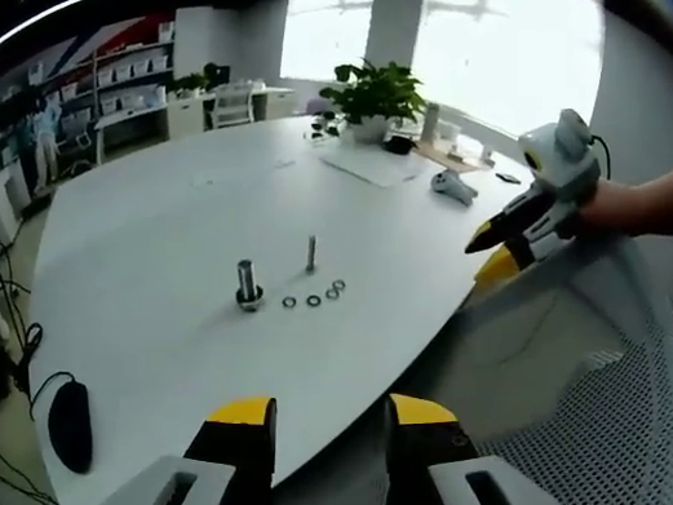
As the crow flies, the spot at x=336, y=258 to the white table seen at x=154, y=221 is 39 cm.
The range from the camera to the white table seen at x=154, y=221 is 47 cm.
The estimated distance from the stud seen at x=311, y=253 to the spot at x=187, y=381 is 24 cm.
